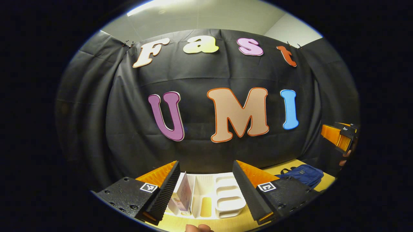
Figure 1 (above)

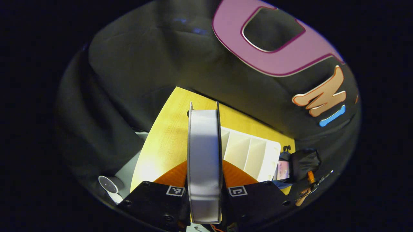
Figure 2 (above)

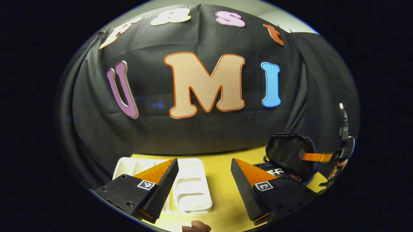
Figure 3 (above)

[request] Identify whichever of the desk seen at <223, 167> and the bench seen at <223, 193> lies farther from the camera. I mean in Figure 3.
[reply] The desk.
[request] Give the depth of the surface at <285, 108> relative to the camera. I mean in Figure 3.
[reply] 547 millimetres.
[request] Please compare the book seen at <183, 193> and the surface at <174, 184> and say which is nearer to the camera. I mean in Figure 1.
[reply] The surface at <174, 184>.
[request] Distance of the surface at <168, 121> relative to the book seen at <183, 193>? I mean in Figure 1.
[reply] 415 millimetres.
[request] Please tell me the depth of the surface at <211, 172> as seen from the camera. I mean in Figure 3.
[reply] 485 millimetres.
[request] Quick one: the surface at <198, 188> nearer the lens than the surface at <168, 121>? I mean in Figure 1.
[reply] Yes.
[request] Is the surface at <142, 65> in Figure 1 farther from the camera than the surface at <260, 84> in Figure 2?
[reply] Yes.
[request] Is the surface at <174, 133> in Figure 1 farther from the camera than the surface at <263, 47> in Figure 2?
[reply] Yes.
